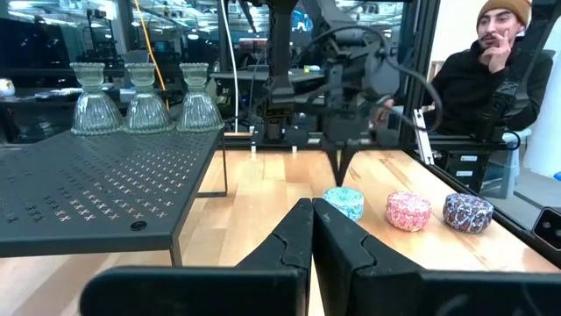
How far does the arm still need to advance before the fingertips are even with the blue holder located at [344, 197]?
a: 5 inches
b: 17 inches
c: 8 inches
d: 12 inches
d
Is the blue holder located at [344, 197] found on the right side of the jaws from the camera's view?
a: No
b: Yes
b
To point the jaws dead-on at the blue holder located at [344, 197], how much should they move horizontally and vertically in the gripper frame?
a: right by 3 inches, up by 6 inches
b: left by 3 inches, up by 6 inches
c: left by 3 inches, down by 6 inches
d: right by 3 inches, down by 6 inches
d
